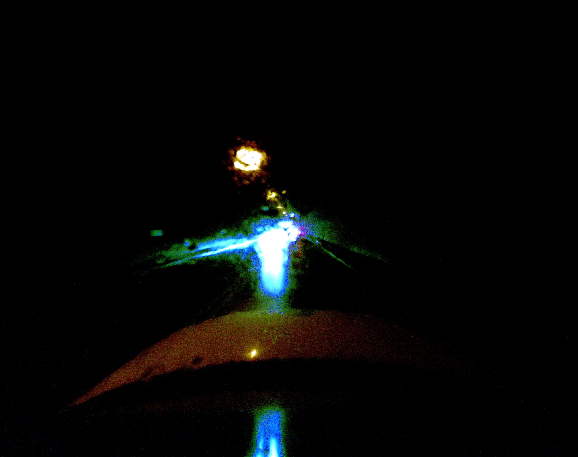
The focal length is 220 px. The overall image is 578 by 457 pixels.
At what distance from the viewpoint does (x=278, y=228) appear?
33.5m

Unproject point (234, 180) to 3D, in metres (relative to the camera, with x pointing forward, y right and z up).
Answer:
(15.19, -4.08, 3.22)

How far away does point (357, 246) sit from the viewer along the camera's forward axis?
11831 millimetres

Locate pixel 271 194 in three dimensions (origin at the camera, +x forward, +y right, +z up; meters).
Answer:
(21.42, -2.09, 3.24)

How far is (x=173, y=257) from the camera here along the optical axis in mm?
11474

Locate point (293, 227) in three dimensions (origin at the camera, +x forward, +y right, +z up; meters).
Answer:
(28.73, 0.02, 0.02)

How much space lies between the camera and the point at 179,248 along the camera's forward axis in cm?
1268

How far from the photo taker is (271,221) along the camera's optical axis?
72237 mm

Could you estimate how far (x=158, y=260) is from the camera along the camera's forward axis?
10376 mm

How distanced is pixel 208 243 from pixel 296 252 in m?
14.2

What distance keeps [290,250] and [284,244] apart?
104cm

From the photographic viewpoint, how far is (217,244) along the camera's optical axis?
18.5 m

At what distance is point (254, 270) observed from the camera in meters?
8.01

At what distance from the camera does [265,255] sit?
40.4 ft

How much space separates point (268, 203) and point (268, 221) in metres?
41.6
